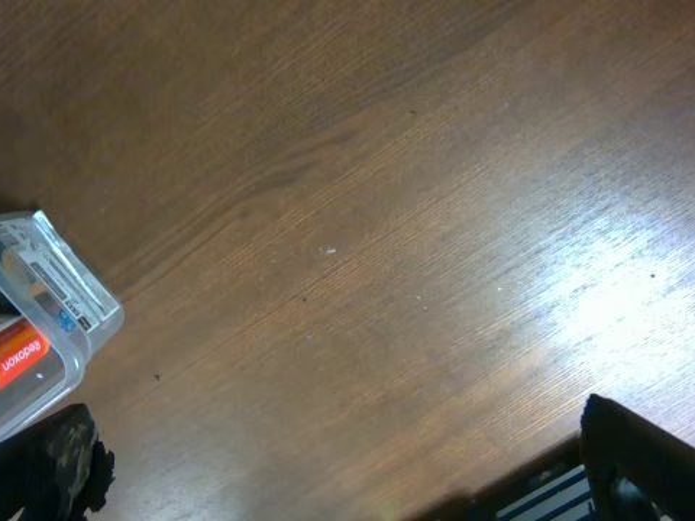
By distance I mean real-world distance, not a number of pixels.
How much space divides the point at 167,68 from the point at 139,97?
29 mm

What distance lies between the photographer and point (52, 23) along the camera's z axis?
0.313m

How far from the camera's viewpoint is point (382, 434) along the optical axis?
1.315 feet

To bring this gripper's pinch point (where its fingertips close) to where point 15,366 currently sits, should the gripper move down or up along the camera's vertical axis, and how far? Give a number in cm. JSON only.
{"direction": "down", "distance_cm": 2.7}

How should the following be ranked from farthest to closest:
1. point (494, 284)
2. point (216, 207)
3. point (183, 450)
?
point (183, 450)
point (494, 284)
point (216, 207)

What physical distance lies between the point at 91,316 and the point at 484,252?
0.950 ft

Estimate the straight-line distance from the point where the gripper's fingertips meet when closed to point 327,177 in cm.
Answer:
26.9

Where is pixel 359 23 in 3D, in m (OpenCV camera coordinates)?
(0.008, -0.163, 0.322)

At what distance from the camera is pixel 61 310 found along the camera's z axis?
0.945ft

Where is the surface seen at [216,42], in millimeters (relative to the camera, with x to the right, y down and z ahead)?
(-91, -152, 321)

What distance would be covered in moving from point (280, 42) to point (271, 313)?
0.655ft

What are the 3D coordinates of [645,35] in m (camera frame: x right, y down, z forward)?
(0.205, -0.155, 0.332)

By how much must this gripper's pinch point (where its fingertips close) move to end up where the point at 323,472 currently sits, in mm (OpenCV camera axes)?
(-15, 150, 313)

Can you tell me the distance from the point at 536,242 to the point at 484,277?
46mm

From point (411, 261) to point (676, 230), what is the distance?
20.1cm

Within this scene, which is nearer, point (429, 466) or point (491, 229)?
point (491, 229)

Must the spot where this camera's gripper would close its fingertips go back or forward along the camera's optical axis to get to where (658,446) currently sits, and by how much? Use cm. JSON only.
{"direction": "back", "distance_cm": 2.1}

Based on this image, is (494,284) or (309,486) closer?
(494,284)

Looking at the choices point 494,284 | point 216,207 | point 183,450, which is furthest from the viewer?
point 183,450

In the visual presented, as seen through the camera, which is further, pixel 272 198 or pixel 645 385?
pixel 645 385

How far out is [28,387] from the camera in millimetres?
324

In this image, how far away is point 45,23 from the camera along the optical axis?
1.025ft

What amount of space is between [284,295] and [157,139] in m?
0.150

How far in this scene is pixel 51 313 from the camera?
0.907 feet

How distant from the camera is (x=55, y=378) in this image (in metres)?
0.315

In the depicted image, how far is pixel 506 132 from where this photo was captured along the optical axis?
344mm

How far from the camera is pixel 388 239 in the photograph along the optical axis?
360 mm
